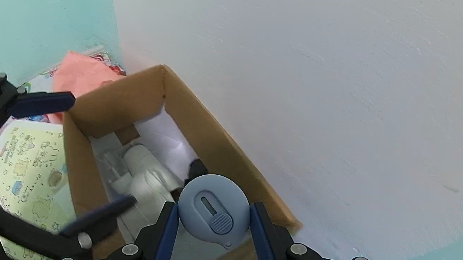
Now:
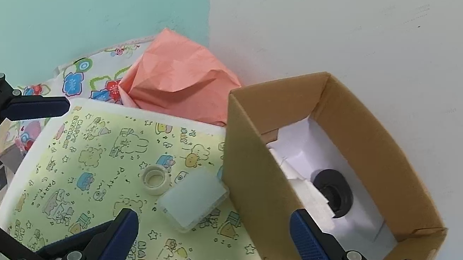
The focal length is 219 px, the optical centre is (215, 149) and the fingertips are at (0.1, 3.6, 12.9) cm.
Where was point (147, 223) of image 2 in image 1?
[52, 217]
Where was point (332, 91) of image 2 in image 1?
[168, 81]
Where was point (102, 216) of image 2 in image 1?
[26, 214]
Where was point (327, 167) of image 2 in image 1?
[196, 157]
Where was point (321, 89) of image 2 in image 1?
[161, 81]
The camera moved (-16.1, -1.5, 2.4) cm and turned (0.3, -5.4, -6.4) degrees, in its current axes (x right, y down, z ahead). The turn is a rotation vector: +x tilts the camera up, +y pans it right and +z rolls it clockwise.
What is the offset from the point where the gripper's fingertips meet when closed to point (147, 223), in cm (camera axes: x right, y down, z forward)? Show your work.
Match in image 1: (52, 217)
Lens distortion: too large to triangulate
Estimated depth ≈ 27.2 cm
Right of the camera ≈ -9.2 cm
Down from the camera ≈ 9.9 cm
Offset = (right, down, depth) − fingertips = (-9.2, 9.9, 27.2) − (0.1, 3.6, 12.9) = (-9.3, 6.3, 14.3) cm
Between the fingers? no
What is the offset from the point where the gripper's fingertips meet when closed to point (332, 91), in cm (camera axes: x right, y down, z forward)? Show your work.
Match in image 1: (168, 81)
Lens distortion: too large to triangulate
Estimated depth ≈ 22.4 cm
Right of the camera ≈ 13.7 cm
Down from the camera ≈ -6.8 cm
Offset = (right, down, depth) − fingertips = (13.7, -6.8, 22.4) − (0.1, 3.6, 12.9) = (13.6, -10.4, 9.5) cm
Between the fingers? no
